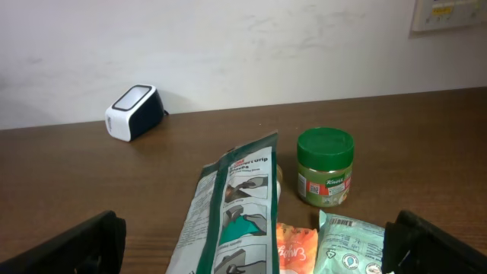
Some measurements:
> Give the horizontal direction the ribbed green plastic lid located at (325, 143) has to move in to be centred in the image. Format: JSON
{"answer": "left"}
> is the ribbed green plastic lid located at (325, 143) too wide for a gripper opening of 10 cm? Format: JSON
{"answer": false}
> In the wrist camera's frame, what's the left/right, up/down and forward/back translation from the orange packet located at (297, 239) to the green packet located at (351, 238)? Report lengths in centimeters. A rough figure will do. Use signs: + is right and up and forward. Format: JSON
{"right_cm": 5, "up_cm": 1, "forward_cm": -1}
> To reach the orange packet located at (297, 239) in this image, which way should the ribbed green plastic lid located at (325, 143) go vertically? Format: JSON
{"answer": "down"}
